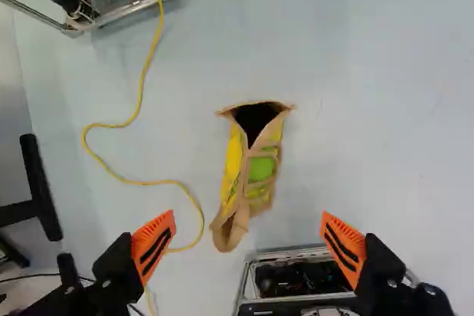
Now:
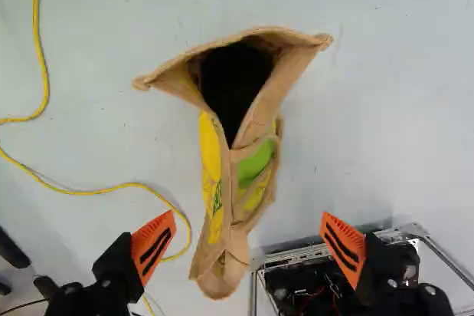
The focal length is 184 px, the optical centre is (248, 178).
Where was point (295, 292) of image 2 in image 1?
[279, 284]
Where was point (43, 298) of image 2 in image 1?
[58, 272]
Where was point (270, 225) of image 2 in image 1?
[265, 230]
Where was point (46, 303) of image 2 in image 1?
[58, 278]
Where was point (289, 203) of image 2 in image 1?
[281, 213]
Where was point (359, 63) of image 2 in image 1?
[332, 123]
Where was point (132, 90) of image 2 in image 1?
[191, 120]
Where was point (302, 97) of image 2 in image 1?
[295, 138]
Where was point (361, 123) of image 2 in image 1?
[334, 159]
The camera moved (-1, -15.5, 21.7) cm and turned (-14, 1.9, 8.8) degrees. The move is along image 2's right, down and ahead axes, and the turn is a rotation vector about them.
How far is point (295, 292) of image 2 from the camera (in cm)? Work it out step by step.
Match in image 1: (279, 284)
Lens distortion: small
Corrected for the turn = (279, 284) rotated by (14, -1.9, -8.8) degrees = (281, 226)
Disparity in y = 226 - 292 = -66 px
Pixels from centre = 226 - 178 = 48 px
Depth = (focal length · move down - pixels from centre · move ahead) / disparity = (184 · (-15.5) - 48 · 21.7) / (-66) = (-2852 - 1041.6) / (-66) = -3893.6 / (-66) = 59.0 cm
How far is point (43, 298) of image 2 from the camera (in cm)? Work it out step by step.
Match in image 1: (58, 272)
Lens distortion: too large to triangulate
Depth ≈ 88.6 cm
